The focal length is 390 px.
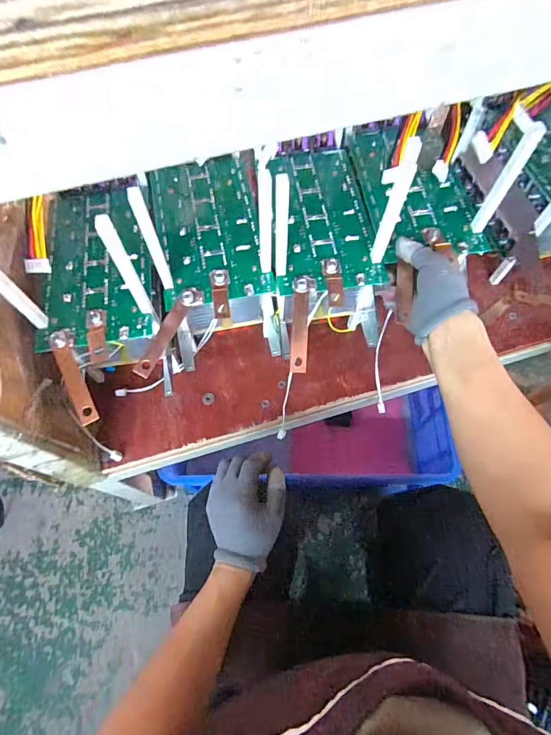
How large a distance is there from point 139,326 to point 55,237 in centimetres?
17.7

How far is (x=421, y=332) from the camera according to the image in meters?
0.424

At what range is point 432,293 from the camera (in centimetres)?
42.4

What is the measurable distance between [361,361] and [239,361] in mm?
184

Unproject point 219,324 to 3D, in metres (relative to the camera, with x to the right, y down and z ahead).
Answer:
(-0.080, -0.061, 0.557)

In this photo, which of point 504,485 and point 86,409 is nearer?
point 504,485

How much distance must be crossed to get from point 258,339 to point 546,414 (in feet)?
2.133

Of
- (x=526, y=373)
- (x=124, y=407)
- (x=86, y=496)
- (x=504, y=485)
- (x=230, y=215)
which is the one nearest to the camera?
(x=504, y=485)

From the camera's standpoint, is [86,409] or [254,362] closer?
[86,409]

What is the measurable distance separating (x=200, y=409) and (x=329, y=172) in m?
0.378

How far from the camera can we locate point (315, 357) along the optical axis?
1.982 ft

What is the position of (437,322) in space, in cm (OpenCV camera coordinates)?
(17.0, -4.7, 41.5)

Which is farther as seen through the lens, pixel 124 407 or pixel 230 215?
pixel 124 407

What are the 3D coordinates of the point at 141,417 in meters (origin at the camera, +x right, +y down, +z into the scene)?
(-0.195, 0.073, 0.563)

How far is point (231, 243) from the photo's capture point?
1.597 feet

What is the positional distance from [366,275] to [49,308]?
373 mm

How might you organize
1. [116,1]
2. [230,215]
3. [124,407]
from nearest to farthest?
[116,1] → [230,215] → [124,407]

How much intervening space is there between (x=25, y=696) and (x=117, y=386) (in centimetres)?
76.2

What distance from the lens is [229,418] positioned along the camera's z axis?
0.564 meters

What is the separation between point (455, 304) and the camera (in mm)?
406

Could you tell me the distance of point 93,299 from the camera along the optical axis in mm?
452

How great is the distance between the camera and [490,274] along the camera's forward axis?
0.666 meters

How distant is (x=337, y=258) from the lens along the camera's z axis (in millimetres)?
478
